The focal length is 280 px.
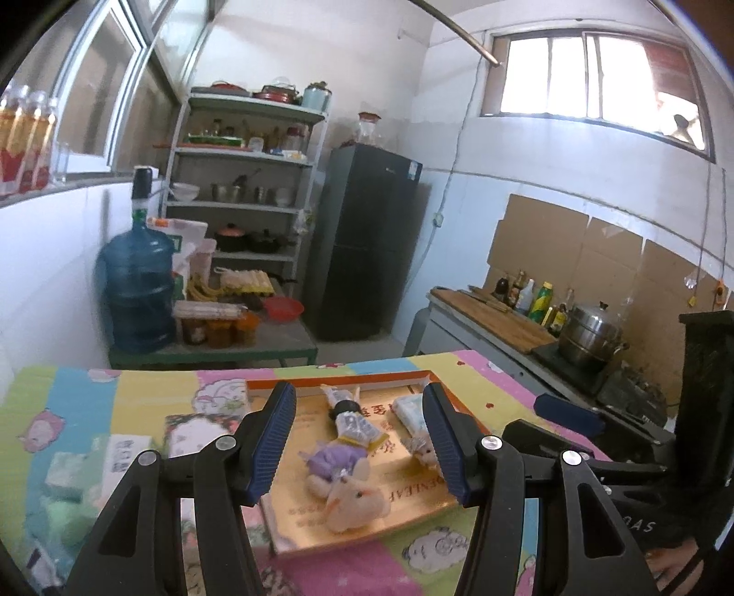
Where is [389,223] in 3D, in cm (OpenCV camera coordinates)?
(20.0, -66.3, 202.6)

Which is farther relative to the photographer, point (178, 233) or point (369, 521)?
point (178, 233)

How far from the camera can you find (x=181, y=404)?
30.3 centimetres

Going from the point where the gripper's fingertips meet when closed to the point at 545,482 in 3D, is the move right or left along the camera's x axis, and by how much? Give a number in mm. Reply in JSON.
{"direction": "right", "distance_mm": 54}

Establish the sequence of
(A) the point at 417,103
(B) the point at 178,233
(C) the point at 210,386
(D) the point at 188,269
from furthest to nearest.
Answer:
(A) the point at 417,103 → (D) the point at 188,269 → (B) the point at 178,233 → (C) the point at 210,386

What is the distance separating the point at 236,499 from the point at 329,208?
6.880ft

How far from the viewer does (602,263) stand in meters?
1.009

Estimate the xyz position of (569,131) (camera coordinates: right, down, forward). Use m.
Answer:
(1.217, -1.067, 1.060)

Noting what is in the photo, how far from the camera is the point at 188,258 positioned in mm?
1096

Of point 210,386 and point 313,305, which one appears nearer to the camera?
point 210,386

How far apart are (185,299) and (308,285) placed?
123.2cm

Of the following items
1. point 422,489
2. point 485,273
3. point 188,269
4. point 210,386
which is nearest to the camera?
point 422,489

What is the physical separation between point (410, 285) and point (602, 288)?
1.542m

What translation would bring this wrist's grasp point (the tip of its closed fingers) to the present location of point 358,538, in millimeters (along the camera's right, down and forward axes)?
(-3, 155, 53)

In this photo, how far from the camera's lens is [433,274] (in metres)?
2.122

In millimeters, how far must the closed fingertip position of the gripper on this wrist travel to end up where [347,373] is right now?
346

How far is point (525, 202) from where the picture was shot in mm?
1387

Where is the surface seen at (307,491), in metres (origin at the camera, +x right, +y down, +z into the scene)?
(-0.056, 0.182, 0.245)

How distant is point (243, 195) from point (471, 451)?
221.1 centimetres

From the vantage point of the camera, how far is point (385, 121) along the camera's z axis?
7.034 feet

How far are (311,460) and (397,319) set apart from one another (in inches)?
89.34

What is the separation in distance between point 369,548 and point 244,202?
6.979ft

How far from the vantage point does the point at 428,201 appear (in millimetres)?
2120

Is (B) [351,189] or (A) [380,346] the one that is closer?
(B) [351,189]

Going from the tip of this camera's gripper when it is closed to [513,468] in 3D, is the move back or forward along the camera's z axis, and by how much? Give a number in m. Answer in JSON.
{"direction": "back", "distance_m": 0.068}

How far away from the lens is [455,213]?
190.1 cm

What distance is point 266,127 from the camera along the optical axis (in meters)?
1.738
